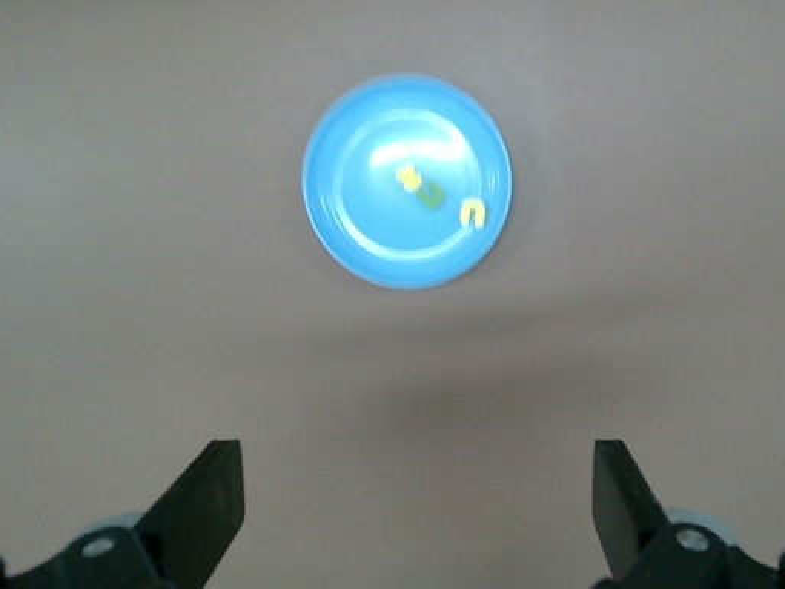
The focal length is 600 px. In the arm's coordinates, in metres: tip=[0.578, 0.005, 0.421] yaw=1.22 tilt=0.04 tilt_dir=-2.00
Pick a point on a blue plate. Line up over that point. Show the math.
Blue plate: pixel (407, 169)
Where the gripper would land: (465, 255)
Offset right in the image ≈ -0.055 m
Offset up in the image ≈ 0.082 m
Image right, in the arm's axes = (cos(yaw), sin(yaw)) = (cos(1.22), sin(1.22)) = (0.344, 0.939)
Image up, in the arm's axes = (-sin(yaw), cos(yaw)) = (-0.939, 0.344)
Move = offset right × image right + offset up × image up = -0.055 × (0.344, 0.939) + 0.082 × (-0.939, 0.344) = (-0.096, -0.023) m
New position = tip + move = (0.578, 0.005) + (-0.096, -0.023) = (0.482, -0.018) m
Length of the move = √((-0.096)² + (-0.023)²) = 0.099 m
Lined up before moving (within 0.02 m)? 0.099 ≥ 0.02, so no
